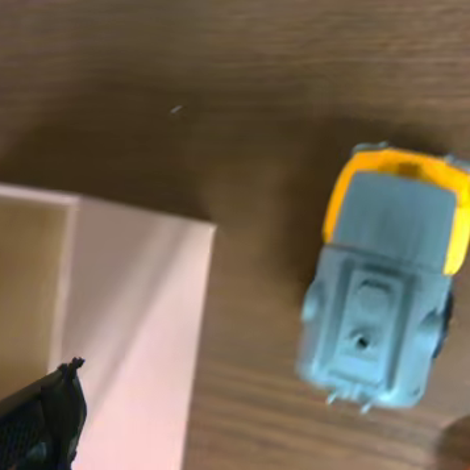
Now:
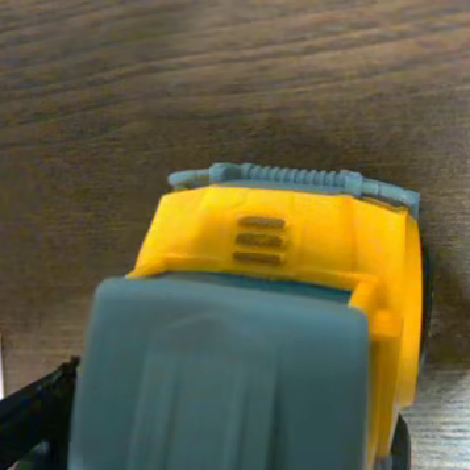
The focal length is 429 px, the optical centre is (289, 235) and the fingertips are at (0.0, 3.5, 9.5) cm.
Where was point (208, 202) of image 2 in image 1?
[384, 156]
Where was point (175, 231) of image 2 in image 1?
[369, 165]
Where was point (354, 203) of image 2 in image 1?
[447, 167]
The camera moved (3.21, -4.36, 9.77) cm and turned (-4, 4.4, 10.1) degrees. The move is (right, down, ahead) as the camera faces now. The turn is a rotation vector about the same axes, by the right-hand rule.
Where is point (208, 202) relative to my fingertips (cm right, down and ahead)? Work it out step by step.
Match in image 1: (384, 156)
Lens distortion: small
With the camera's turn undone = (384, 156) rotated by (4, -4.4, -10.1) degrees = (333, 113)
Parallax in x = 333 − 208 = 125 px
Pixels from centre = 333 − 289 = 44 px
Depth = (focal length × move right − pixels from centre × move ahead) / parallax = (429 × 3.21 − 44 × 9.77) / 125 = (1377.09 − 429.88) / 125 = 947.21 / 125 = 7.6 cm
Right of the camera = (x − centre x) × depth / focal length = (208 − 289) × 7.6 / 429 = -1.4 cm
Down from the camera = (y − centre y) × depth / focal length = (202 − 235) × 7.6 / 429 = -0.6 cm
Offset = (right, down, depth) − fingertips = (-1.4, -0.6, 7.6) − (0.0, 3.5, 9.5) = (-1.4, -4.1, -1.9) cm
Between the fingers? no
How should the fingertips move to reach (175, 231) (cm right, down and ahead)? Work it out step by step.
Match in image 1: (369, 165)
Lens distortion: small
With the camera's turn undone = (369, 165) rotated by (4, -4.4, -10.1) degrees = (320, 125)
Parallax in x = 320 − 175 = 145 px
Pixels from centre = 320 − 289 = 31 px
Depth = (focal length × move right − pixels from centre × move ahead) / parallax = (429 × 3.21 − 31 × 9.77) / 145 = (1377.09 − 302.87) / 145 = 1074.22 / 145 = 7.4 cm
Right of the camera = (x − centre x) × depth / focal length = (175 − 289) × 7.4 / 429 = -2.0 cm
Down from the camera = (y − centre y) × depth / focal length = (231 − 235) × 7.4 / 429 = -0.1 cm
Offset = (right, down, depth) − fingertips = (-2.0, -0.1, 7.4) − (0.0, 3.5, 9.5) = (-2.0, -3.6, -2.1) cm
Between the fingers? no
